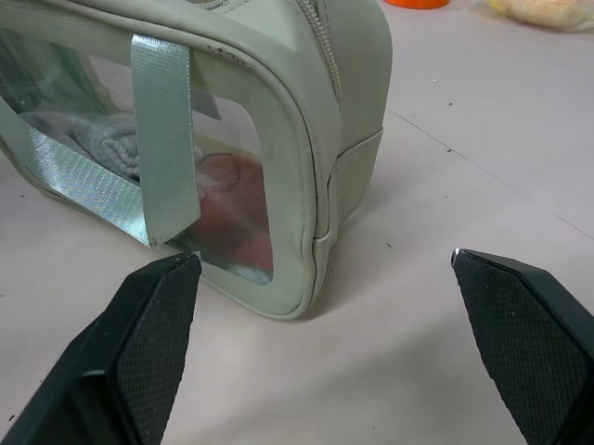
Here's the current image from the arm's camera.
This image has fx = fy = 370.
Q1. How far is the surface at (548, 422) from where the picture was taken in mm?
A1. 66

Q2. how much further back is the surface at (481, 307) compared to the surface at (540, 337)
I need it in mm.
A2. 21

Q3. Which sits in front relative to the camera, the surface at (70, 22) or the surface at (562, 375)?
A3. surface at (562, 375)

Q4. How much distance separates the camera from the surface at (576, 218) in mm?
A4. 245

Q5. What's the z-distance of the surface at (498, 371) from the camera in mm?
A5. 81

